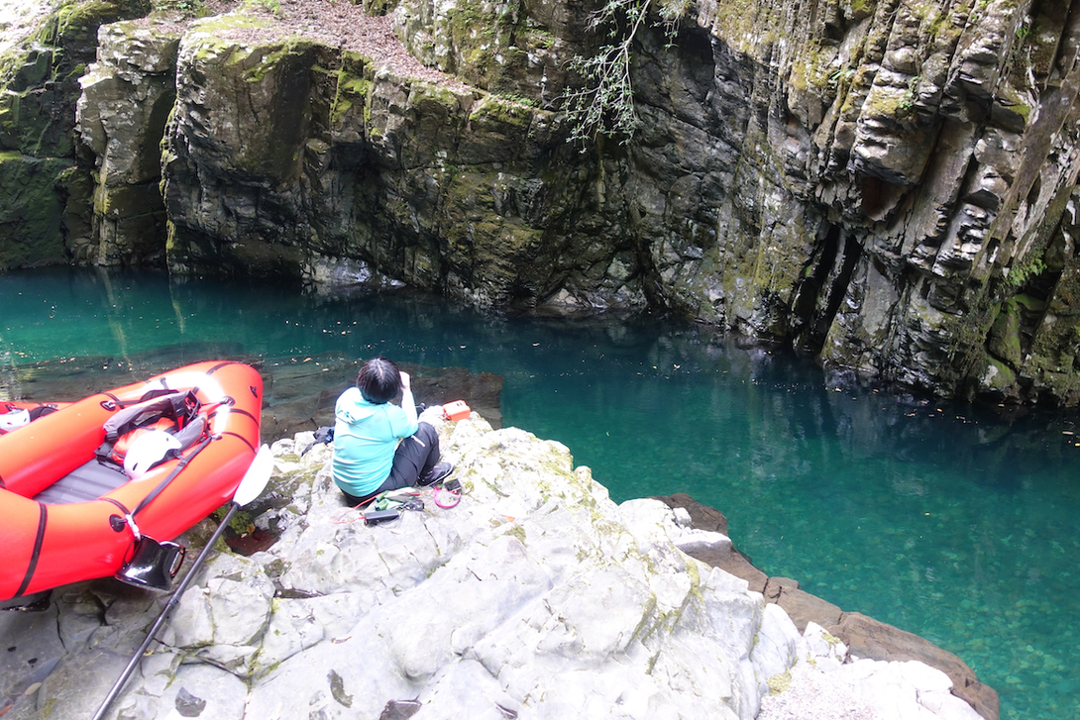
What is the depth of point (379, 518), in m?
4.168
